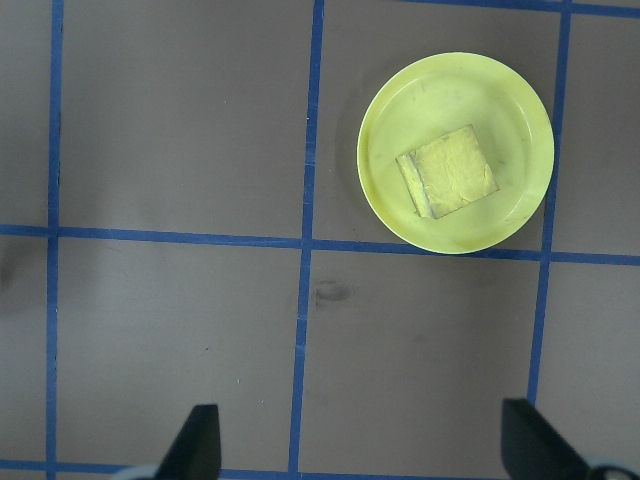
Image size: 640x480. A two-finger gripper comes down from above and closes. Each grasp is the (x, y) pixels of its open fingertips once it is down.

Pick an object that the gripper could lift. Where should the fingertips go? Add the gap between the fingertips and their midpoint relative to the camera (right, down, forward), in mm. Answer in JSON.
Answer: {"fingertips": [[434, 222], [448, 123]], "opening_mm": 90, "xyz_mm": [107, -60, 420]}

